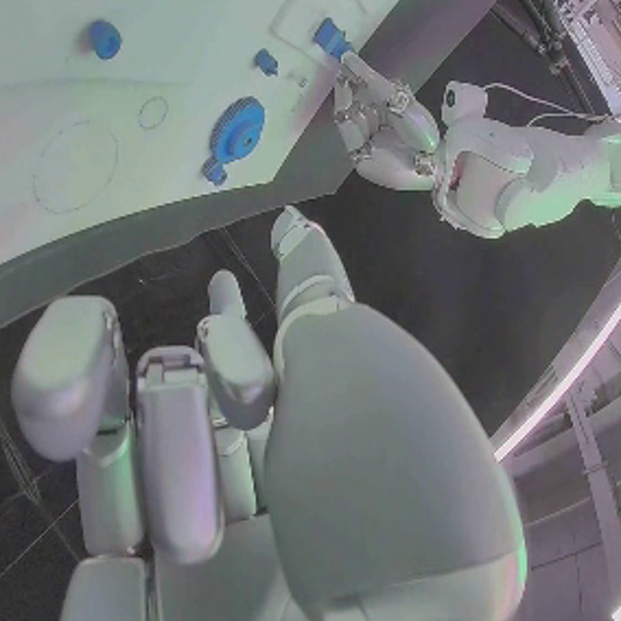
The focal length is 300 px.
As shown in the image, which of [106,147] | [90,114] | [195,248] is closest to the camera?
[90,114]

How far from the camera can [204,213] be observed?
1.154 ft

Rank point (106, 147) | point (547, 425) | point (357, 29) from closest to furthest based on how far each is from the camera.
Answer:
point (106, 147) < point (357, 29) < point (547, 425)

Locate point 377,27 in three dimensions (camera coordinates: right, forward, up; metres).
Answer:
(0.081, 0.297, 0.279)

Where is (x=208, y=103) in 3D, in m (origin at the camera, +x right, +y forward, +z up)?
(-0.084, 0.216, 0.139)

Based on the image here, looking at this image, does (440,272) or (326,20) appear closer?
(326,20)

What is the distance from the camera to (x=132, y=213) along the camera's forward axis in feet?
0.771

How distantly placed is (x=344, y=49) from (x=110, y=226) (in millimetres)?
270

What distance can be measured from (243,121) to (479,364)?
109.0cm

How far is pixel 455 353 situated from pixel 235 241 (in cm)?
84.0

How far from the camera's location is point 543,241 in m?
0.899

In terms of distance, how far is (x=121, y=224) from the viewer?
9.13 inches

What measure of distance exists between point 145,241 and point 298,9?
23.4 centimetres

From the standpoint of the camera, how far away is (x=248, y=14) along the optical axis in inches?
6.72

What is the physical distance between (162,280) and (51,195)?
1.896 feet

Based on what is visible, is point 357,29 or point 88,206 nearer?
point 88,206

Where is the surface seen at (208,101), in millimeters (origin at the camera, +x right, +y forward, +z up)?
(-83, 214, 139)

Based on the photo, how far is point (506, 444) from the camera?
1.758 m

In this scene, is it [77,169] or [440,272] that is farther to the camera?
[440,272]

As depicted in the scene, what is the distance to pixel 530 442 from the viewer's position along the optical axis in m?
2.052

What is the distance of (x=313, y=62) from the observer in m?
0.276

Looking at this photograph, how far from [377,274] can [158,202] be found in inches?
33.25

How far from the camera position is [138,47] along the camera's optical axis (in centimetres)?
12.1
